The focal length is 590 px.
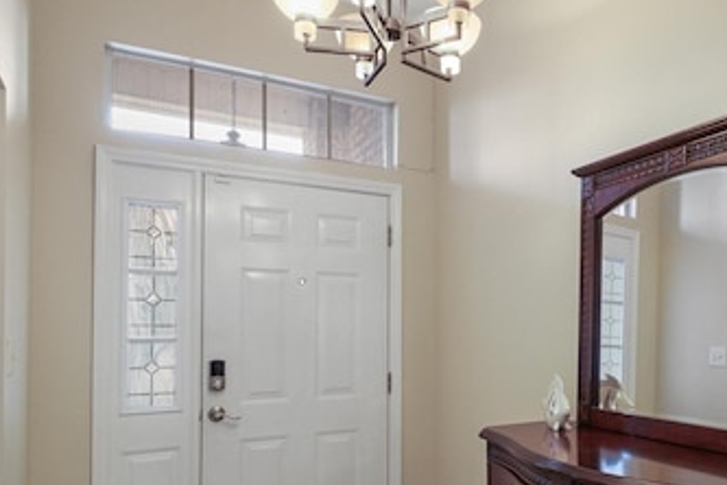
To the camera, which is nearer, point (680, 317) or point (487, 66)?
point (680, 317)

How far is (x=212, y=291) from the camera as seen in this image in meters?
2.97

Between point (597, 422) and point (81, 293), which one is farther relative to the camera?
point (81, 293)

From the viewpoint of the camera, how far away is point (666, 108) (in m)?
1.89

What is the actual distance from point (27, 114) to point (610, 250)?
2314 millimetres

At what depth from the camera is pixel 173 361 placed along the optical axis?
2901 mm

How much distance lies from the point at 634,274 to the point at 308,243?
5.64 feet

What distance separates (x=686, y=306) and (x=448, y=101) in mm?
2000

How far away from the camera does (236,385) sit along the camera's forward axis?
2951 millimetres

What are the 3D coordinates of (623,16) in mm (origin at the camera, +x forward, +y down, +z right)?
(2142, -824, 957)

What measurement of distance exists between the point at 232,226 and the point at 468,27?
1687mm

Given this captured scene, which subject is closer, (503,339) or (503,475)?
(503,475)

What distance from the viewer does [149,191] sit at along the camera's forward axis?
117 inches

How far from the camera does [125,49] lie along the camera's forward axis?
3115 millimetres

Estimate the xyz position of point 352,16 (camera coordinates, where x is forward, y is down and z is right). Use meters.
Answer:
(3.42, -1.17, -0.01)

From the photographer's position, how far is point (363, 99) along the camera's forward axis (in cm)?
345

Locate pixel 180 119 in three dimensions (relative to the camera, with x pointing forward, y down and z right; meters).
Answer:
(3.14, -0.54, -0.81)

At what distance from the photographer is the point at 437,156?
11.2 ft

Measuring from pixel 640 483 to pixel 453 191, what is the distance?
7.22 ft

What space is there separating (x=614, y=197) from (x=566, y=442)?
89cm

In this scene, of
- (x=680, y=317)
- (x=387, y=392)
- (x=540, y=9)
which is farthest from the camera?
(x=387, y=392)

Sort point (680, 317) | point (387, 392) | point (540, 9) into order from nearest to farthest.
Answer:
point (680, 317), point (540, 9), point (387, 392)

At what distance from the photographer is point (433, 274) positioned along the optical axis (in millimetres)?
3346
